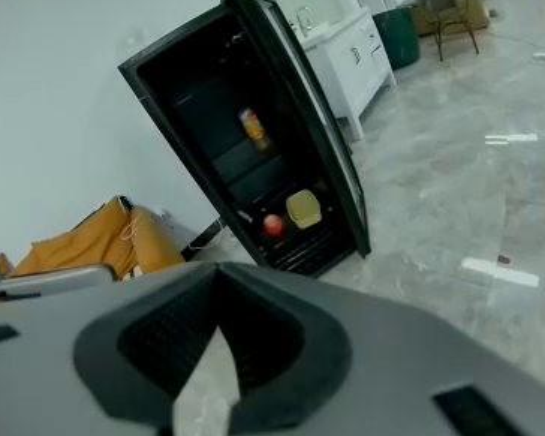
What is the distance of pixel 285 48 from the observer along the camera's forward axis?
18.55 inches

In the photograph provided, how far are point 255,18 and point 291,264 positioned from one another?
0.878m

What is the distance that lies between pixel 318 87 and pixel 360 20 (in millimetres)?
1228

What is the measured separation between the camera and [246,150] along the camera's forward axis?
35.48 inches

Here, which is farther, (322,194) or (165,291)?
(322,194)

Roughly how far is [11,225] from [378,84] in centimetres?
271.8

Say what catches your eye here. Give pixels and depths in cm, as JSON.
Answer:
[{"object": "container", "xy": [303, 212], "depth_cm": 93.2}]

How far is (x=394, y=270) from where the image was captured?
0.891 metres

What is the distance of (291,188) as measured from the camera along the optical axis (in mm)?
1065

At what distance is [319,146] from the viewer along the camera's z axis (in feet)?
2.138

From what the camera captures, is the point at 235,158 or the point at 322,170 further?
the point at 235,158

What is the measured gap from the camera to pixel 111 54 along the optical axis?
0.765 meters

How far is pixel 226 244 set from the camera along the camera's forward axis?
1.463 m

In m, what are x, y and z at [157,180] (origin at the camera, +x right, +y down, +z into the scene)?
(-0.653, -0.192, 1.180)

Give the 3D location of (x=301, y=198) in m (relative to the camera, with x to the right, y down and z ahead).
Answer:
(0.123, -0.079, 0.972)

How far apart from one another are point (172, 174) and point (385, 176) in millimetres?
1218

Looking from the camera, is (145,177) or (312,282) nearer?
(312,282)

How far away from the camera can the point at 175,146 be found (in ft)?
1.773
